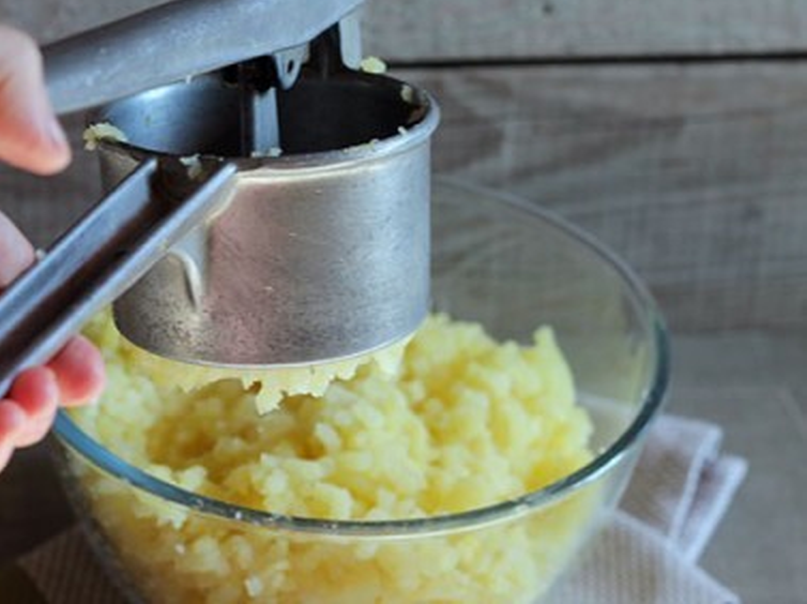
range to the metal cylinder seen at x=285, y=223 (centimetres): 58
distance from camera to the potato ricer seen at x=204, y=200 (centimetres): 55
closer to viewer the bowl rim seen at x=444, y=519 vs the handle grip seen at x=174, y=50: handle grip
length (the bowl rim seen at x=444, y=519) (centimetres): 18
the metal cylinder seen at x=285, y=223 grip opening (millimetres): 84
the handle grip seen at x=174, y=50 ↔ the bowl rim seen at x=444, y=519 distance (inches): 7
